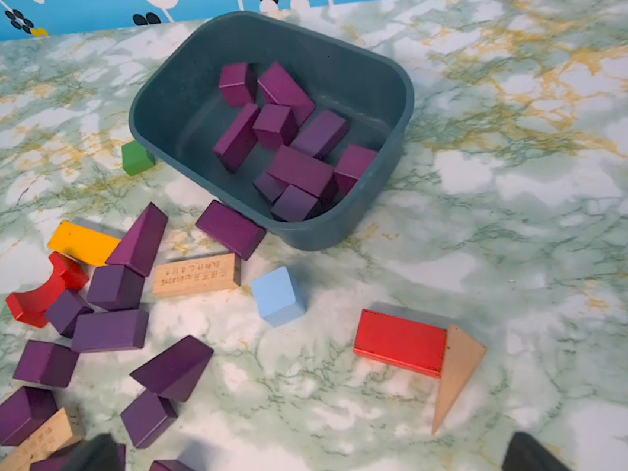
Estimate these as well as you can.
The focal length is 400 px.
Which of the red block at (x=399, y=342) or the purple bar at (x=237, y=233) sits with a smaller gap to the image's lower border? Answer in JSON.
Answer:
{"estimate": "the red block"}
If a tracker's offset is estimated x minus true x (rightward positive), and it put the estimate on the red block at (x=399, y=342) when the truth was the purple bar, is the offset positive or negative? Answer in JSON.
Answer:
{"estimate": "positive"}
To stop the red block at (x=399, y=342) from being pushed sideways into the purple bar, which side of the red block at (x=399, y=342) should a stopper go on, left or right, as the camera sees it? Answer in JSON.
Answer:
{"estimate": "left"}
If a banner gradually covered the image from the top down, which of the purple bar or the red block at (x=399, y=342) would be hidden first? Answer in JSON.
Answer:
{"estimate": "the purple bar"}
